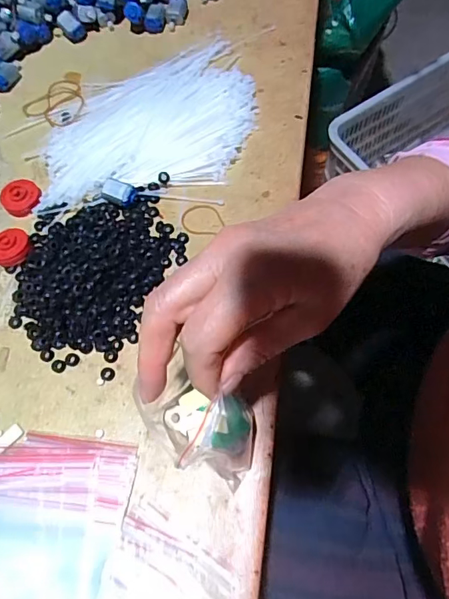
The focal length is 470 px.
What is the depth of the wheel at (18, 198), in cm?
41.2
